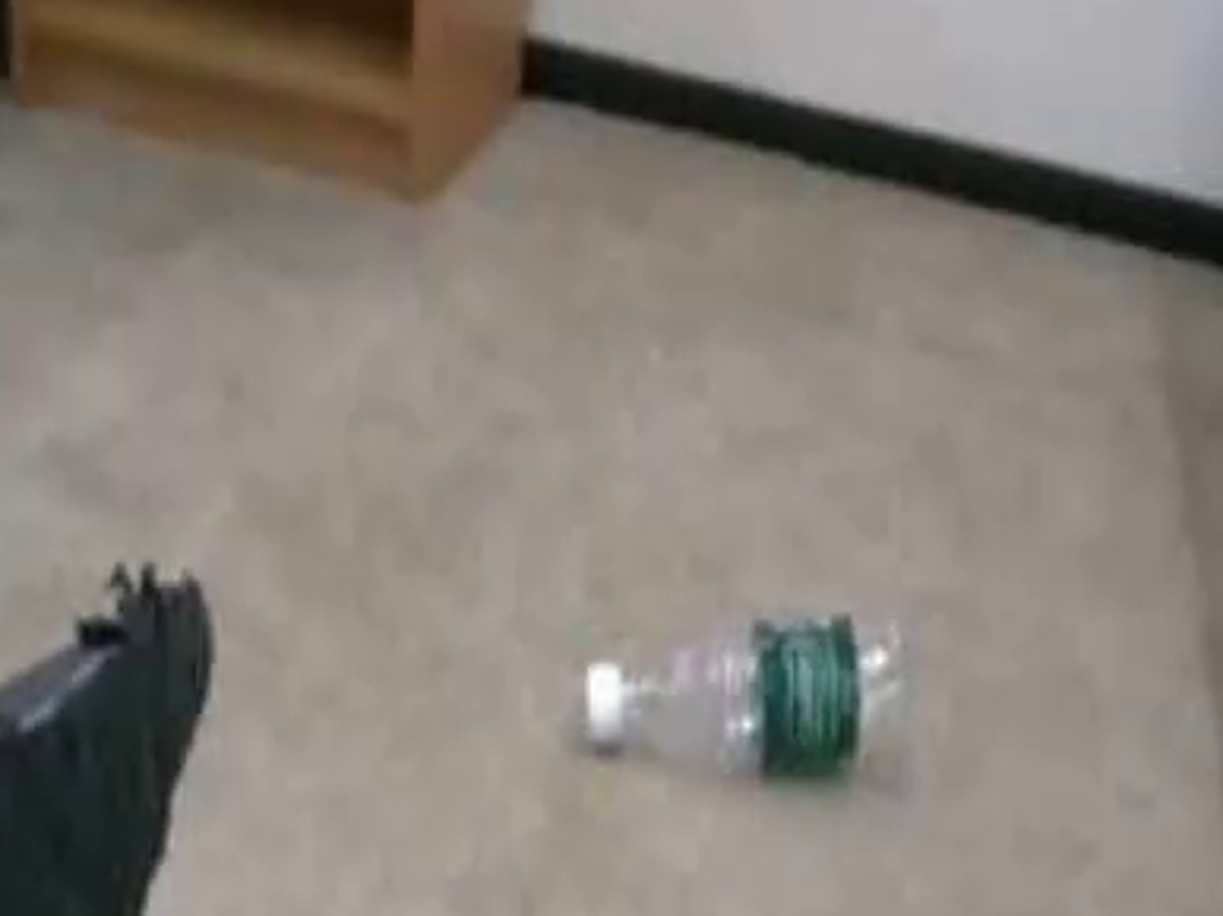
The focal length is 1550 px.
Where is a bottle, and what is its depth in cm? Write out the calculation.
Location: (794, 696)
Endpoints: (583, 696), (905, 696)
Span in the image = 905 - 583 = 322 px
Physical span ≈ 17.7 cm
Depth = focal length * physical span / span in the image = 1550 * 17.7 / 322 = 85.2 cm
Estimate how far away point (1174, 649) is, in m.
1.020
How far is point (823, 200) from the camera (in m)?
1.552
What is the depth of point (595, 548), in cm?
100.0
